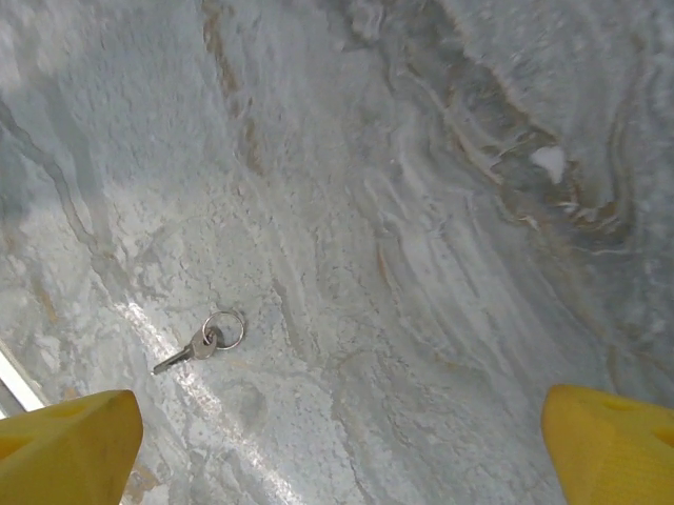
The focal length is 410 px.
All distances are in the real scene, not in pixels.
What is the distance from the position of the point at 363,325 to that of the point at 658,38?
0.24 m

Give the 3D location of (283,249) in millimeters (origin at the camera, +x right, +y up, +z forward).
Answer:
(-30, 2, 225)

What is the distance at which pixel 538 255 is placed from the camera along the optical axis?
224 millimetres

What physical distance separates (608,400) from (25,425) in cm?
11.1

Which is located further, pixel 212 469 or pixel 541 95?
pixel 541 95

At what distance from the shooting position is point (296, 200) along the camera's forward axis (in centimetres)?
22.9

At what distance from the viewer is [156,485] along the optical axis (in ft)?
0.69

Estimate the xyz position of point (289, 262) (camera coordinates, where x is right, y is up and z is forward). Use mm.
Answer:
(-27, -5, 225)

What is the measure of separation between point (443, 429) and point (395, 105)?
0.18m

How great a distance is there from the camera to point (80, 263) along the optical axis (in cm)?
22.6

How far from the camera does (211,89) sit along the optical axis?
9.38 inches

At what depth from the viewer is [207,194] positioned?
230 millimetres

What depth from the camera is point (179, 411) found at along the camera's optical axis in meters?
0.21

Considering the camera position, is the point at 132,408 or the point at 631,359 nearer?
the point at 132,408

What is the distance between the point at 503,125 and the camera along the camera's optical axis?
0.766 feet

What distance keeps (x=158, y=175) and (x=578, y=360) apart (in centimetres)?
25.1

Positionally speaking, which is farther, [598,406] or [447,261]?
[447,261]

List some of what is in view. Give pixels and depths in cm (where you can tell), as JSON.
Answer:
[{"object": "small ring", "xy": [223, 329]}, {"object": "key", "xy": [187, 350], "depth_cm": 21.6}]
